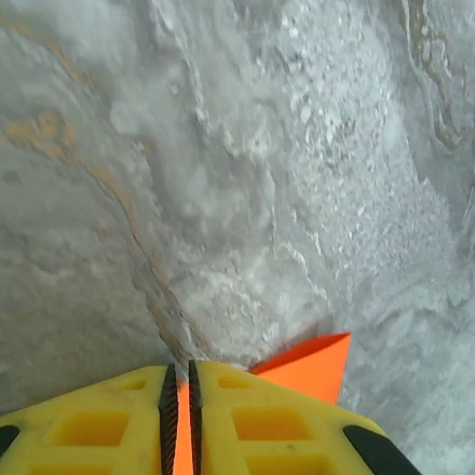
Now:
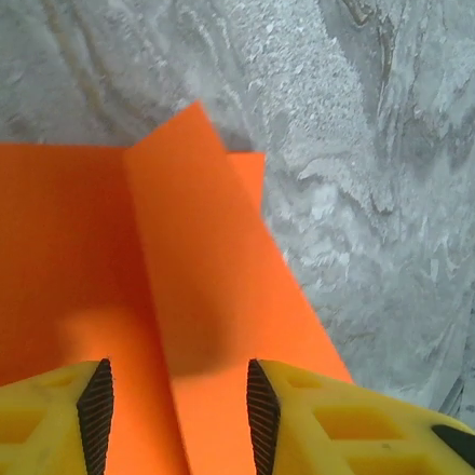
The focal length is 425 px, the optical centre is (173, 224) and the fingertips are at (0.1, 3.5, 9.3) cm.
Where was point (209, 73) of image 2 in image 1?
[300, 287]
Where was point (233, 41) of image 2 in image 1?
[324, 245]
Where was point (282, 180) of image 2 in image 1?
[360, 336]
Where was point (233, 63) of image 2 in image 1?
[323, 264]
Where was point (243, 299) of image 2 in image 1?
out of view
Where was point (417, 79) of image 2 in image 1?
out of view
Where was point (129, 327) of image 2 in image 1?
out of view
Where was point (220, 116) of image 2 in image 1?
[306, 316]
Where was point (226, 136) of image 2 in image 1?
[310, 330]
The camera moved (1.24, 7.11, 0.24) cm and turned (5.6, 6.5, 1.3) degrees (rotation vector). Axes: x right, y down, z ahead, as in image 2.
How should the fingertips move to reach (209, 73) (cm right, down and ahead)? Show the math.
In image 1: (300, 287)
Lens distortion: small
With the camera's turn undone = (300, 287) rotated by (-5.6, -6.5, -1.3) degrees = (253, 326)
Parallax in y = 326 − 73 = 253 px
Pixels from centre = 326 − 224 = 102 px
Depth = (focal length × move down − pixels from centre × move ahead) / parallax = (425 × 7.11 − 102 × 0.24) / 253 = (3021.75 − 24.48) / 253 = 2997.27 / 253 = 11.8 cm
Right of the camera = (x − centre x) × depth / focal length = (209 − 173) × 11.8 / 425 = 1.0 cm
Down from the camera = (y − centre y) × depth / focal length = (73 − 224) × 11.8 / 425 = -4.2 cm
Offset = (right, down, depth) − fingertips = (1.0, -4.2, 11.8) − (0.1, 3.5, 9.3) = (0.9, -7.7, 2.5) cm
Between the fingers? no
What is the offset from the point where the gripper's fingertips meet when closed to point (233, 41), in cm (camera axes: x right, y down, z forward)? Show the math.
In image 1: (324, 245)
Lens distortion: small
With the camera's turn undone = (324, 245) rotated by (-5.6, -6.5, -1.3) degrees = (274, 283)
Parallax in y = 283 − 41 = 242 px
Pixels from centre = 283 − 224 = 59 px
Depth = (focal length × move down − pixels from centre × move ahead) / parallax = (425 × 7.11 − 59 × 0.24) / 242 = (3021.75 − 14.16) / 242 = 3007.59 / 242 = 12.4 cm
Right of the camera = (x − centre x) × depth / focal length = (233 − 173) × 12.4 / 425 = 1.8 cm
Down from the camera = (y − centre y) × depth / focal length = (41 − 224) × 12.4 / 425 = -5.3 cm
Offset = (right, down, depth) − fingertips = (1.8, -5.3, 12.4) − (0.1, 3.5, 9.3) = (1.7, -8.8, 3.1) cm
Between the fingers? no
